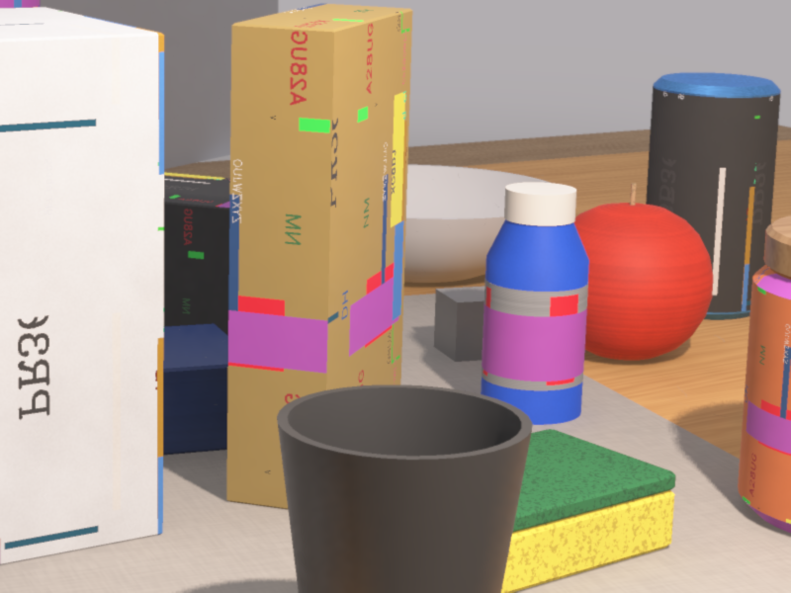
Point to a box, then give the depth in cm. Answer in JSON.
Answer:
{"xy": [312, 219], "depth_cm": 71.3}

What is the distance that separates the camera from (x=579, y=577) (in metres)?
0.683

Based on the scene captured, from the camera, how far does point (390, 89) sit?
76.3 centimetres

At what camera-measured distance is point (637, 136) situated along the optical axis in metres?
6.586

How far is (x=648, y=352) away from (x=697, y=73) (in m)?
0.197

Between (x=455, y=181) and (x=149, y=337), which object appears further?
(x=455, y=181)

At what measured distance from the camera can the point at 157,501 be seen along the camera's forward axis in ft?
2.320

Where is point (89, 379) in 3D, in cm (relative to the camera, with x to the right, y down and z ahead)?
(-10.3, 2.8, 68.2)

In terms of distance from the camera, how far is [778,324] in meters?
0.718

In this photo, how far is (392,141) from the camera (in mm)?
772

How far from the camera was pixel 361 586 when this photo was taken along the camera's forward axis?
0.556m

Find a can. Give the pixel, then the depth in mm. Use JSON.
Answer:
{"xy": [718, 172], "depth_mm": 1031}

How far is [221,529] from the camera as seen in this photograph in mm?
719

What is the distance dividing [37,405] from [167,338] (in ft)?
0.546

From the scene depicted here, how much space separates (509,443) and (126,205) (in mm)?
185

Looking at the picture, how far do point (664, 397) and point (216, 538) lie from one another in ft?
0.896

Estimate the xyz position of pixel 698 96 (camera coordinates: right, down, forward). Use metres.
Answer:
(0.154, -0.102, 1.025)

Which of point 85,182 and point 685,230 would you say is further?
point 685,230
